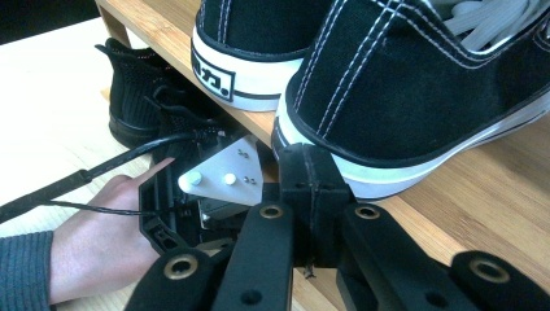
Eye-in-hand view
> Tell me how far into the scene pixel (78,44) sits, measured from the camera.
The camera is 17.4 inches from pixel (78,44).
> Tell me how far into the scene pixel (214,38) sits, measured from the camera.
The camera is 4.8 inches from pixel (214,38).
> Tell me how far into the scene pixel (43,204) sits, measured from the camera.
The camera is 7.5 inches from pixel (43,204).
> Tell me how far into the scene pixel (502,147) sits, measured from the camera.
The camera is 6.7 inches from pixel (502,147).
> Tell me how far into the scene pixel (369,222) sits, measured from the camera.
The camera is 2.7 inches from pixel (369,222).
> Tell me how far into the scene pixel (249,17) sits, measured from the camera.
The camera is 4.5 inches from pixel (249,17).
